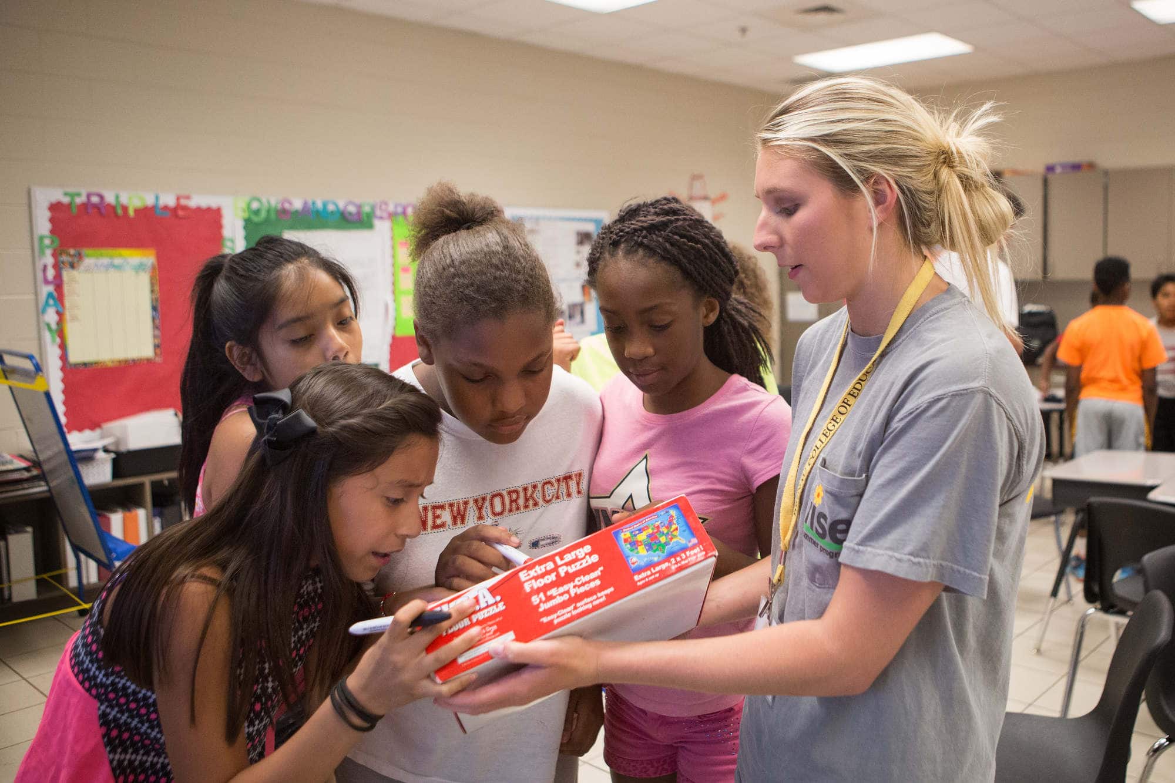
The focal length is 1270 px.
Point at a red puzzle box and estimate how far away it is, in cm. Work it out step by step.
Position in the image: (593, 589)
Opposite edges: (429, 648), (713, 544)
Span in pixels = √((713 - 429)² + (648 - 544)²) = 302 px
True span ≈ 31.6 cm
Distance = focal length · true span / span in pixels = 1270 · 31.6 / 302 = 132.9 cm
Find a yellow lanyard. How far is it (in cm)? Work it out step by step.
Position in the image: (833, 421)
Opposite edges: (762, 615), (928, 259)
Span in pixels = √((928 - 762)² + (615 - 259)²) = 393 px
True span ≈ 44.3 cm
Distance = focal length · true span / span in pixels = 1270 · 44.3 / 393 = 143.2 cm
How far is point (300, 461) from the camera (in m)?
1.513
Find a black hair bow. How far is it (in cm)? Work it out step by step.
Position in the image: (278, 424)
Opposite edges: (270, 392), (286, 456)
Span in pixels = √((286 - 270)² + (456 - 392)²) = 66 px
True span ≈ 7.9 cm
Distance = focal length · true span / span in pixels = 1270 · 7.9 / 66 = 152.0 cm
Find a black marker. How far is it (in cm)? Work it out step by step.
Position in the image: (388, 621)
Opposite edges: (348, 629), (451, 616)
Span in pixels = √((451 - 348)² + (629 - 616)²) = 104 px
True span ≈ 11.1 cm
Distance = focal length · true span / span in pixels = 1270 · 11.1 / 104 = 135.5 cm
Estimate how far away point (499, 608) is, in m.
1.323
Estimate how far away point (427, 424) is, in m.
1.555
